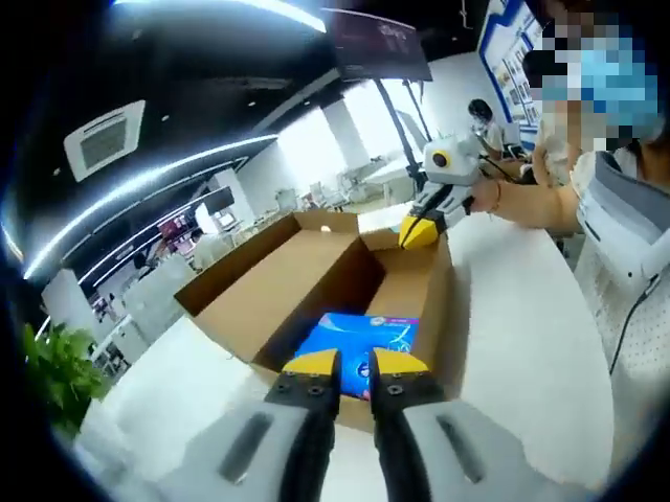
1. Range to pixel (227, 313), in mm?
253 millimeters
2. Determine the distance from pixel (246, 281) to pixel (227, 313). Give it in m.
0.071 meters
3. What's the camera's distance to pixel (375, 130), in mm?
3970 millimeters
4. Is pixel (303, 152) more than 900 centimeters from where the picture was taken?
no
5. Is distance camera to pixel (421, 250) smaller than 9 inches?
no
